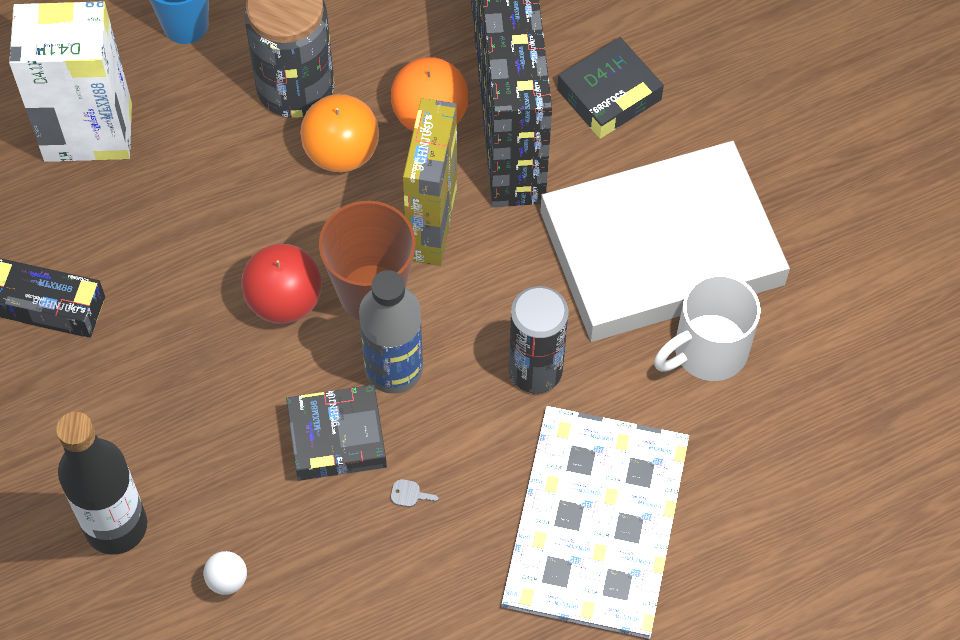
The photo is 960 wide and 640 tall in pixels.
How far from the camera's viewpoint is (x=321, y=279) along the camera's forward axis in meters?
2.038

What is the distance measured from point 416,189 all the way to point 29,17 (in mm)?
409

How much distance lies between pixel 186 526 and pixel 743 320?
22.54 inches

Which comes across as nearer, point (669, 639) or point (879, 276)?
point (669, 639)

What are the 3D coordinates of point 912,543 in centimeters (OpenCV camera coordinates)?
(40.7, 21.0, 196.4)

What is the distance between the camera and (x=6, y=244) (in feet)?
6.883

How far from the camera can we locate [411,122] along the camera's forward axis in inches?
83.25

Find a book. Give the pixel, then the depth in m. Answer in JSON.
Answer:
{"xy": [596, 522], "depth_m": 1.959}

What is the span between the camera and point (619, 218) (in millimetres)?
2073

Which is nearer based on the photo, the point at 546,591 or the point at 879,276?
the point at 546,591

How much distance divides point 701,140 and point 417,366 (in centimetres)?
40.0

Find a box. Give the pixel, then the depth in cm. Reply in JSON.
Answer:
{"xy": [660, 237], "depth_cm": 206.4}

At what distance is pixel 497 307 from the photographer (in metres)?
2.070

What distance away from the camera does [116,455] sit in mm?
1832

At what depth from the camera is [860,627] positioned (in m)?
1.927

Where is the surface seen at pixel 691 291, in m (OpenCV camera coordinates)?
(0.201, -0.027, 1.986)

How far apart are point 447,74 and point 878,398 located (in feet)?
1.761

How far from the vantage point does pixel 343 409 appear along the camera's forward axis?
1.991 metres

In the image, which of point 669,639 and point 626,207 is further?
point 626,207
